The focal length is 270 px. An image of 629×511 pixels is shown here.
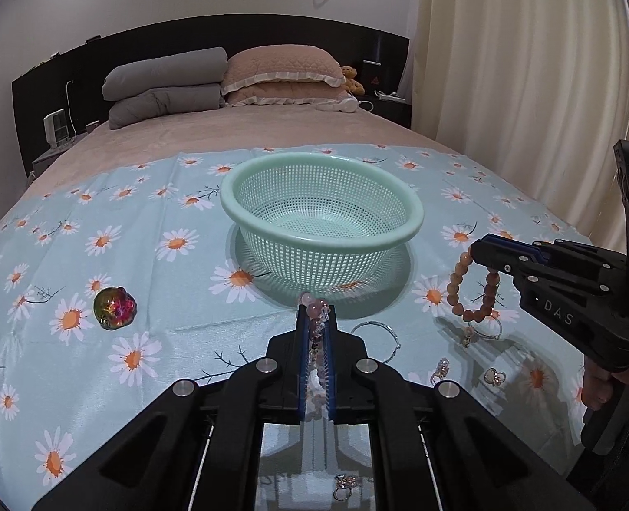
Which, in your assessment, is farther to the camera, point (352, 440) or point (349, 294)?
point (349, 294)

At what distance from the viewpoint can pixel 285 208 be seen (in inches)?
14.03

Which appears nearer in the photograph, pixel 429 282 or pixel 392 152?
pixel 429 282

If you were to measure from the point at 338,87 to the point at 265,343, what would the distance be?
1.413 m

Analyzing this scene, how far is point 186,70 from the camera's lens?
92.5 centimetres

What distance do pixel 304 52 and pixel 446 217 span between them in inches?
51.01

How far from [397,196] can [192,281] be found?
244 mm

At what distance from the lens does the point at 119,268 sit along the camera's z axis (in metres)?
0.249

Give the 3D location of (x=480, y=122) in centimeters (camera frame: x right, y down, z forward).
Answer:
(87.8, -69.1, 108.1)

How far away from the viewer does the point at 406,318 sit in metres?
0.242

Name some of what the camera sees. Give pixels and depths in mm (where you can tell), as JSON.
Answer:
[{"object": "iridescent round ornament", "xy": [114, 308], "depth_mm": 194}, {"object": "orange bead bracelet", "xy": [473, 288]}, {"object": "daisy-print cloth", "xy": [150, 208], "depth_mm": 340}, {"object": "mint-green mesh basket", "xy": [321, 242]}, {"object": "thin silver bangle", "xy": [380, 338]}]

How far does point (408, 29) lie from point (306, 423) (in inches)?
94.31

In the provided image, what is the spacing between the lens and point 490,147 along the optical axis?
108.0 cm

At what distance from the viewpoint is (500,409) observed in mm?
157

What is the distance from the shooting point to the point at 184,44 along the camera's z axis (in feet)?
3.503

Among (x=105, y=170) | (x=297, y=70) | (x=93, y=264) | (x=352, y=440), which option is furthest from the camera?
(x=297, y=70)

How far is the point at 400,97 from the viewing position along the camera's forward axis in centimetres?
164.7

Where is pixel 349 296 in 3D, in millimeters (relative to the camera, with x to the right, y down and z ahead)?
(34, 40, 256)
